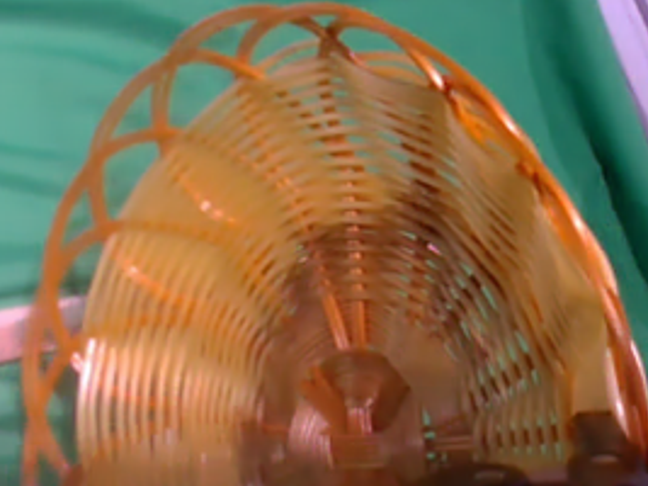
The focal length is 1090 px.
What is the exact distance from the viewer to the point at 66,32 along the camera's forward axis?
475 millimetres

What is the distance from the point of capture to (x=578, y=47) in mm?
590

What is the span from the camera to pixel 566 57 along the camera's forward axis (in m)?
0.593

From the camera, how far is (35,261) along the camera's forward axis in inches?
17.88

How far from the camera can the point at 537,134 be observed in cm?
59.1

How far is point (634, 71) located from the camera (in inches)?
25.25

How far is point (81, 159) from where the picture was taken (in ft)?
1.544

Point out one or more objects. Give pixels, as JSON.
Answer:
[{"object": "dish", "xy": [336, 304]}]
